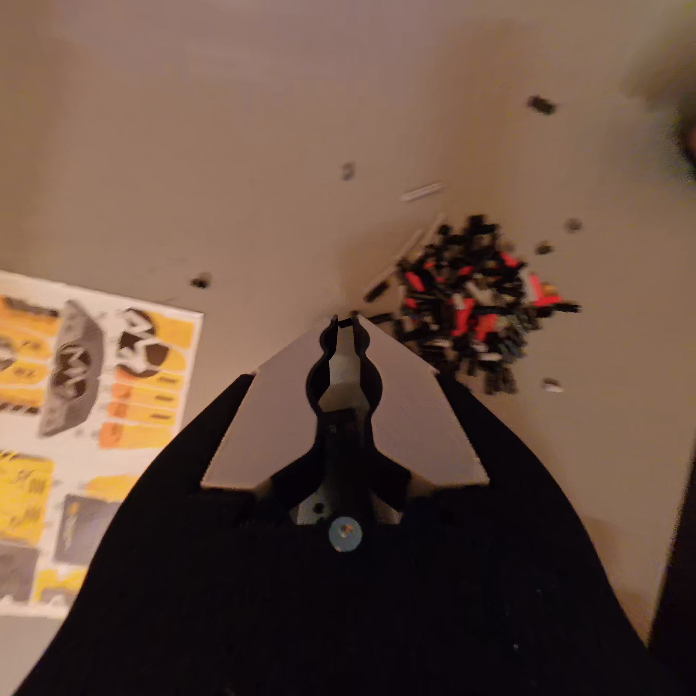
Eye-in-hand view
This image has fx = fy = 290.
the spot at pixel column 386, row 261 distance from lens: 7.1 inches
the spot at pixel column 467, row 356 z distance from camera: 7.2 inches
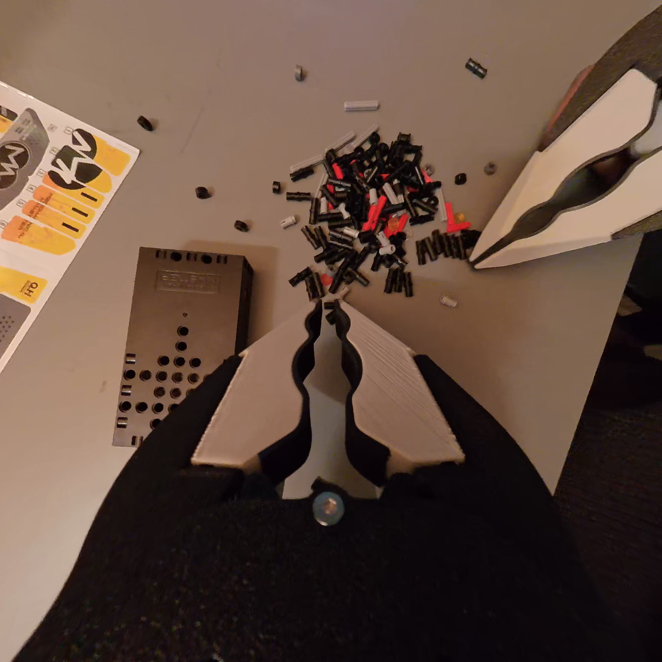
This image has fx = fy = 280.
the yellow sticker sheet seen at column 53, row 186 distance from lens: 6.8 inches
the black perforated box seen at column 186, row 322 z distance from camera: 5.8 inches
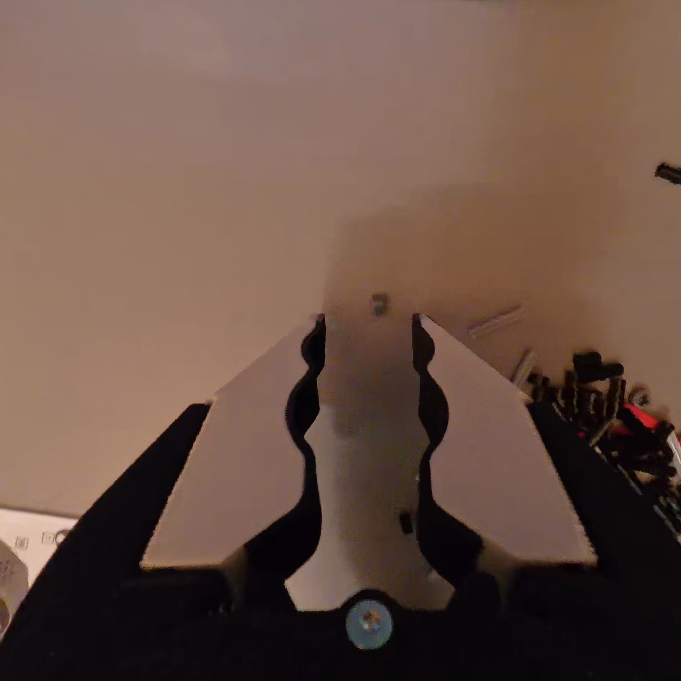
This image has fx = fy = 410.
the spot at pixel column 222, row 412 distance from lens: 3.7 inches
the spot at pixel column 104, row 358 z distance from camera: 6.5 inches
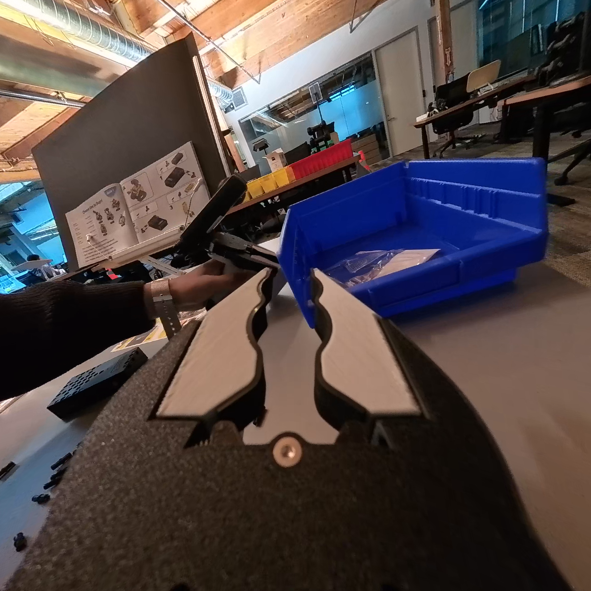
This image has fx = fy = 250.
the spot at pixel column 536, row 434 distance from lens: 5.2 inches
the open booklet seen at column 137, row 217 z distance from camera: 19.3 inches
